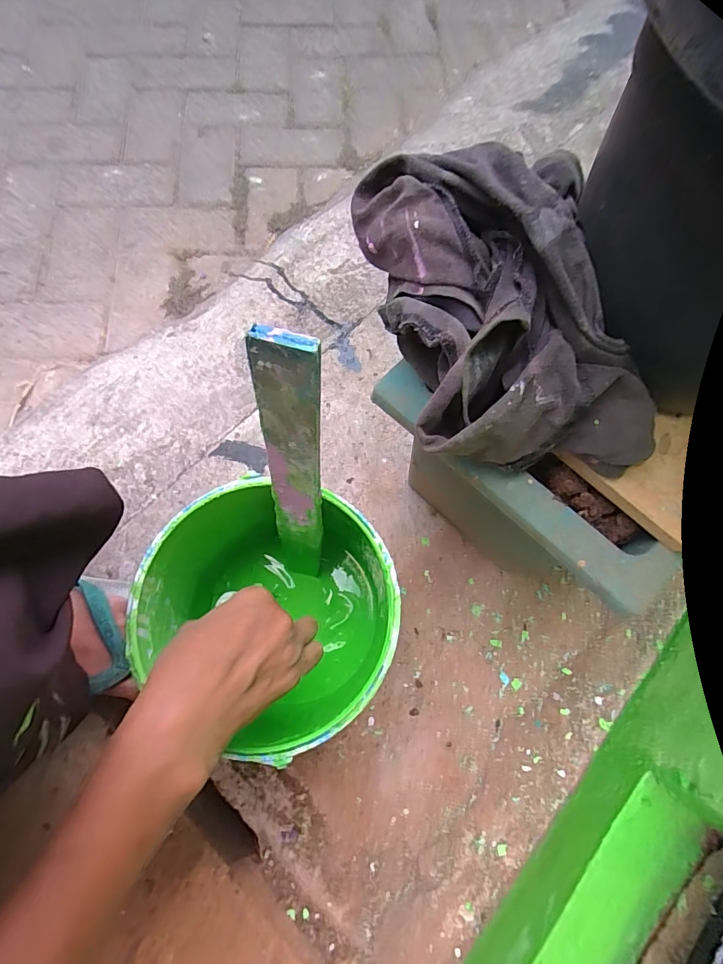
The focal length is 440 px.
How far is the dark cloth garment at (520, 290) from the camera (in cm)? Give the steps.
Endpoints: (495, 141), (599, 473)
Actual size: about 20.7 cm
Size in pixels = sqrt((599 - 495)^2 + (473 - 141)^2) = 348 px
Depth = focal length * actual size / size in pixels = 440 * 20.7 / 348 = 26.2 cm
